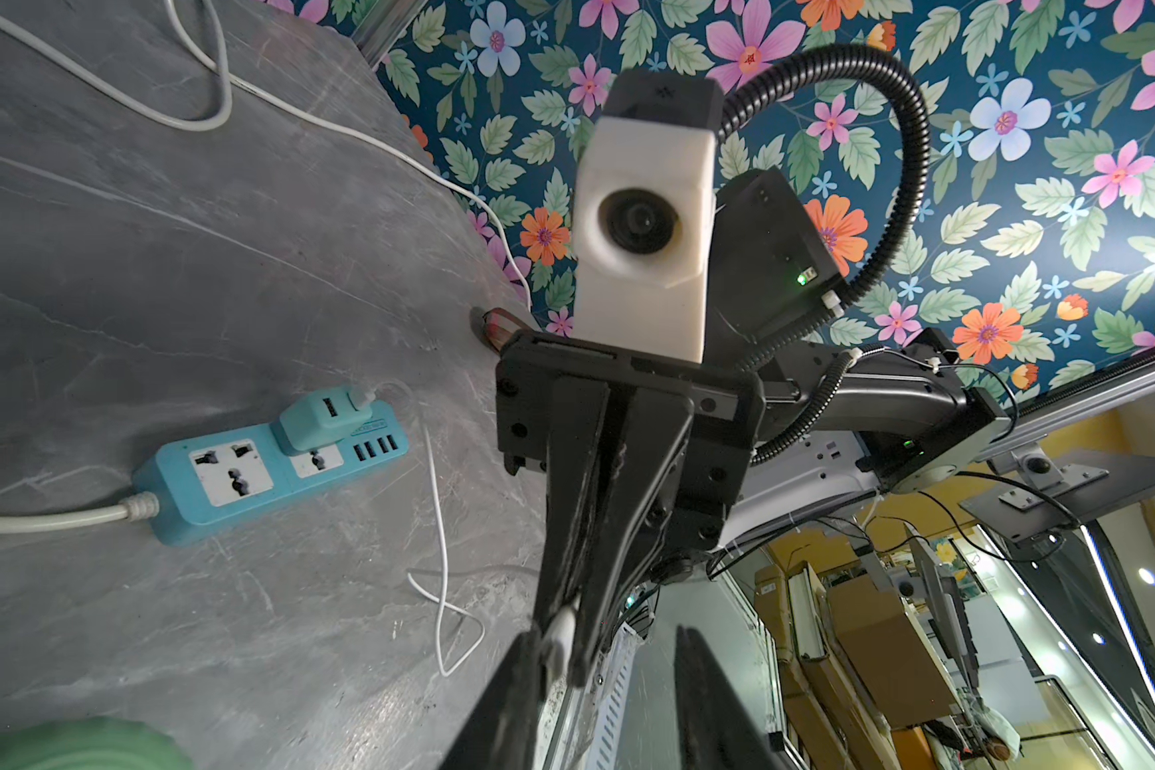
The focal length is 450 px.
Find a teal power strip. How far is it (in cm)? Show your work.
Position in the image: (219, 478)
Edge pixels: (256, 425), (287, 504)
Size in pixels = √((287 − 256)² + (504 − 425)²) = 85 px
Physical size ≈ 5.3 cm
Depth = focal length × physical size ÷ size in pixels = 450 × 5.3 ÷ 85 = 28.1 cm
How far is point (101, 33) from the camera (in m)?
0.357
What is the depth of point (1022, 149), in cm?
60.9
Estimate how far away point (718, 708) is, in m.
0.069
